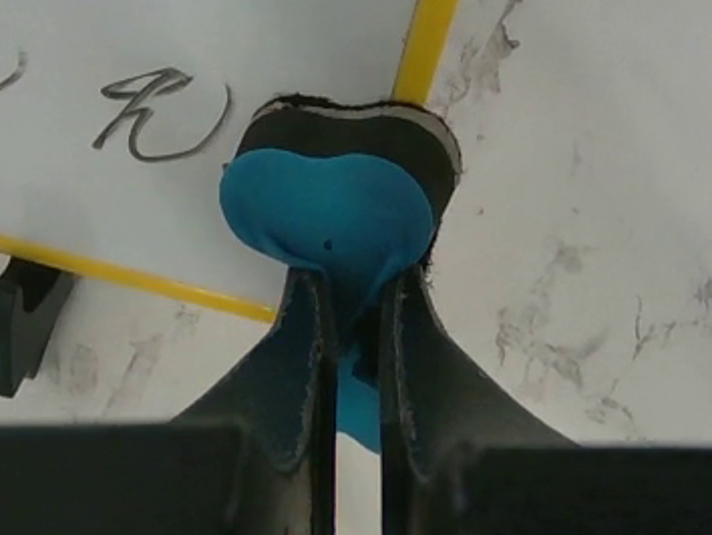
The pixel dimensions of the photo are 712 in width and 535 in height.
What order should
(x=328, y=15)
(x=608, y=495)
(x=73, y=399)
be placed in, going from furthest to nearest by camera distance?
(x=73, y=399), (x=328, y=15), (x=608, y=495)

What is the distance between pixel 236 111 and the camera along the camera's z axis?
0.140 metres

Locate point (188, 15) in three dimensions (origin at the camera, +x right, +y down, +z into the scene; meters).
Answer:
(-0.028, -0.043, 0.130)

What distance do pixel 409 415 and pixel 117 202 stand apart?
0.094 meters

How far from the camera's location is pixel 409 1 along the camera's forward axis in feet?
0.431

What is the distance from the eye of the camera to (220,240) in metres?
0.159

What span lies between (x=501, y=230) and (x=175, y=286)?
9.2cm

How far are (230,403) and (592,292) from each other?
153 millimetres

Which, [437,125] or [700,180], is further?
[700,180]

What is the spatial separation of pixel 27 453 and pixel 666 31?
23.3cm

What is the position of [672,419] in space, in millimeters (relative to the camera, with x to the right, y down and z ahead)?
(86, 41, 217)

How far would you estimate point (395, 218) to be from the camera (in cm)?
12.7

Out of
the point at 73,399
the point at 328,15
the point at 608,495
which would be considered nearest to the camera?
the point at 608,495

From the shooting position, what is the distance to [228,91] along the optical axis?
0.138 metres

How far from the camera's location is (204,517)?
4.4 cm

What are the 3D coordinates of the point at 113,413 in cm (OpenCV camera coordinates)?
(-6.2, 3.7, 20.6)

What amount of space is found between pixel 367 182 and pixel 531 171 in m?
0.106

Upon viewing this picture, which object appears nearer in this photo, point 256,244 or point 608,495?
point 608,495

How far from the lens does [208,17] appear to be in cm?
13.0

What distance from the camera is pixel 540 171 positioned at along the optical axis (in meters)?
0.220

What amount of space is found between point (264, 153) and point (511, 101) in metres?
0.113

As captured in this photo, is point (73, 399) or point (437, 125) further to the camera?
point (73, 399)

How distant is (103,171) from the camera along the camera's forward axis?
0.156 metres
